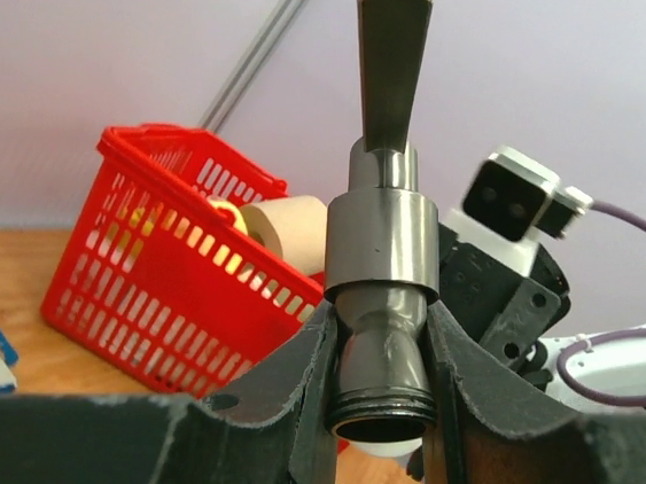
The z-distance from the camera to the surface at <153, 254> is 55.4 centimetres.
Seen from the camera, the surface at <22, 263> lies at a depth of 68.3 centimetres.
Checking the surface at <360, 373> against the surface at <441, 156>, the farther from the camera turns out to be the surface at <441, 156>.
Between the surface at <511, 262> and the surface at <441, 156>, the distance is 59.2 centimetres.
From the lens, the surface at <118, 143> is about 51.4 centimetres away.
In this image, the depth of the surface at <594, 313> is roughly 75.0 centimetres.
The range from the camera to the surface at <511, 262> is 26.5 centimetres.
